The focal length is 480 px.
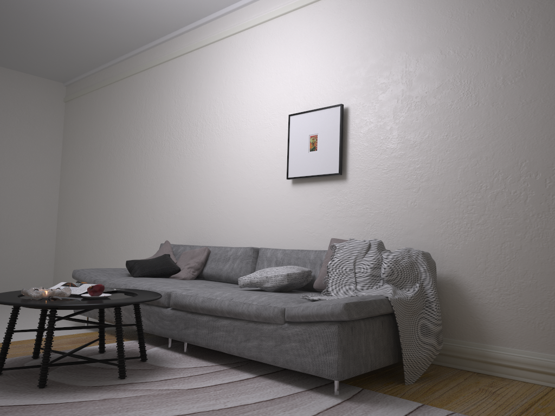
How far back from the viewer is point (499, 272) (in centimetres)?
302

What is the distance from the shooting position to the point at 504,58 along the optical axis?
122 inches

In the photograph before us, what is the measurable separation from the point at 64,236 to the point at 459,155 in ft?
20.0

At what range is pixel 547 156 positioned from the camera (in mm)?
2886

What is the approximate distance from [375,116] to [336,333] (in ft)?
6.28

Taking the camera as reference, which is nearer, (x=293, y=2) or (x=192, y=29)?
(x=293, y=2)

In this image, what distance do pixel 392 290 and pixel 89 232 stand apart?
517cm

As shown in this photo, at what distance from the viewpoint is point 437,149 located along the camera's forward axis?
3354 mm

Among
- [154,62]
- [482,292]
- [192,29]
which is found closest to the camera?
[482,292]

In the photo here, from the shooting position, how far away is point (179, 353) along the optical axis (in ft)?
10.7

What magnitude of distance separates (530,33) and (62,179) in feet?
22.1

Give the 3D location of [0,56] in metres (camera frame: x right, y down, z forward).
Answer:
(-4.01, -2.05, 6.49)

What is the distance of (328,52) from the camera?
408cm

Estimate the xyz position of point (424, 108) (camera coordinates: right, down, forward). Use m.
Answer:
(0.91, -0.72, 3.45)

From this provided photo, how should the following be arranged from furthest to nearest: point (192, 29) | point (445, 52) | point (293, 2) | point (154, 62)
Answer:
1. point (154, 62)
2. point (192, 29)
3. point (293, 2)
4. point (445, 52)

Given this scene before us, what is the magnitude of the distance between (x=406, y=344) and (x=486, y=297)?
694mm

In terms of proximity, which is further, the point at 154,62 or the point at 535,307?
the point at 154,62

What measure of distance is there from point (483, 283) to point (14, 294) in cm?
284

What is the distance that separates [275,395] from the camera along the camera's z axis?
7.97ft

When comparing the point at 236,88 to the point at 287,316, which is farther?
the point at 236,88

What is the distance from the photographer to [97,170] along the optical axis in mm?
6652

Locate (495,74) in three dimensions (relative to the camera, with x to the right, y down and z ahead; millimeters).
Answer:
(1295, -874, 3127)

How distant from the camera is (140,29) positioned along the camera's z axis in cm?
553
